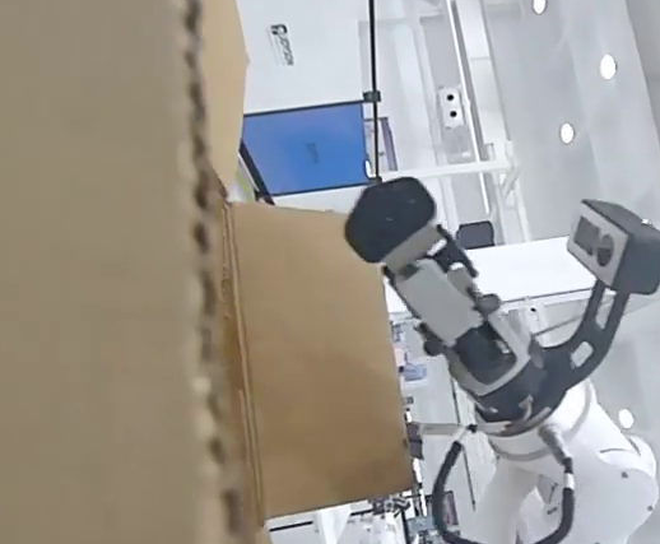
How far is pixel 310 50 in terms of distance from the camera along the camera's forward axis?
3722mm

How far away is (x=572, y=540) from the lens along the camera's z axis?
392mm

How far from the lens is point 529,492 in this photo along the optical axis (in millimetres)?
395

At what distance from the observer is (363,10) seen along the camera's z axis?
3481 mm

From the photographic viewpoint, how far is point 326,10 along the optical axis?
11.188ft

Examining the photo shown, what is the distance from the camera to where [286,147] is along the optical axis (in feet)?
15.464

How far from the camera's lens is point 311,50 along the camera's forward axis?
372.0 centimetres
